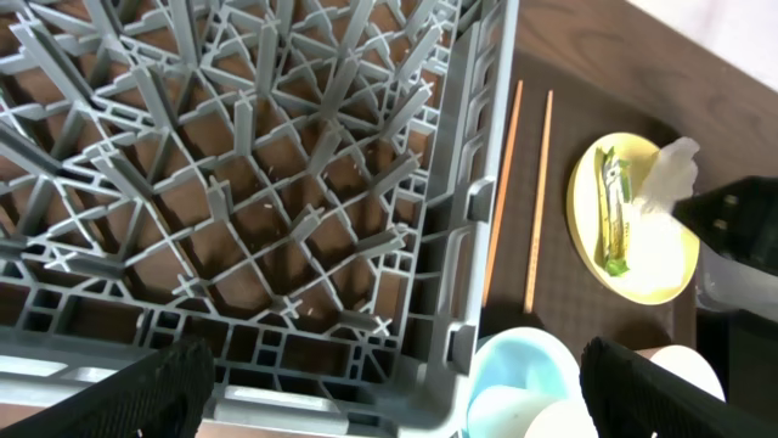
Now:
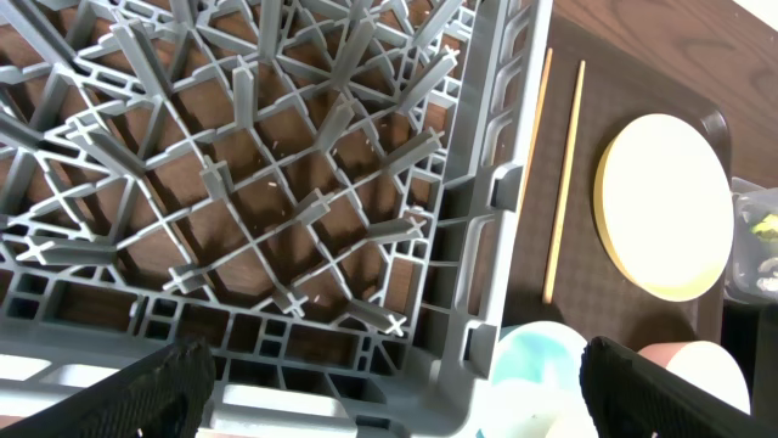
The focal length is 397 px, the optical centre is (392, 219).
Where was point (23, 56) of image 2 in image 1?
[47, 95]
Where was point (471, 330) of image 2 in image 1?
[452, 332]
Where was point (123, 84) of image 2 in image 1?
[134, 118]
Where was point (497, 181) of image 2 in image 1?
[472, 197]
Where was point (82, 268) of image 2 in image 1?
[93, 283]
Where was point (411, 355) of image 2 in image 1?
[400, 363]
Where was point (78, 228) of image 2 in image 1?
[90, 246]
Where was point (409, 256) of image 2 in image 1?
[395, 269]
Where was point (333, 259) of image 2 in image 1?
[325, 273]
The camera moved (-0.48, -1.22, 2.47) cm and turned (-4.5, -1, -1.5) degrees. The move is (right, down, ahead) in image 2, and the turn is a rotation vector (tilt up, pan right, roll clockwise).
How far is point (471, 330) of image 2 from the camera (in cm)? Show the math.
Same point in image 1: (452, 332)
Lens distortion: small
With the camera's turn undone = (452, 332) rotated by (4.5, 1, 1.5) degrees = (455, 301)
Disparity in y = 301 − 330 = -29 px
Pixels from centre = 301 − 219 = 82 px
Depth = (focal length × move down − pixels from centre × move ahead) ÷ disparity = (397 × (-1.22) − 82 × 2.47) ÷ (-29) = (-484.34 − 202.54) ÷ (-29) = -686.88 ÷ (-29) = 23.7 cm
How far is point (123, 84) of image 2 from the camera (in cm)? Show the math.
Same point in image 1: (134, 118)
Lens distortion: small
With the camera's turn undone = (134, 118) rotated by (4.5, 1, 1.5) degrees = (141, 79)
Disparity in x = 141 − 123 = 18 px
Pixels from centre = 141 − 392 = -251 px
Depth = (focal length × move right − pixels from centre × move ahead) ÷ disparity = (397 × (-0.48) − (-251) × 2.47) ÷ 18 = (-190.56 − (-619.97)) ÷ 18 = 429.41 ÷ 18 = 23.9 cm
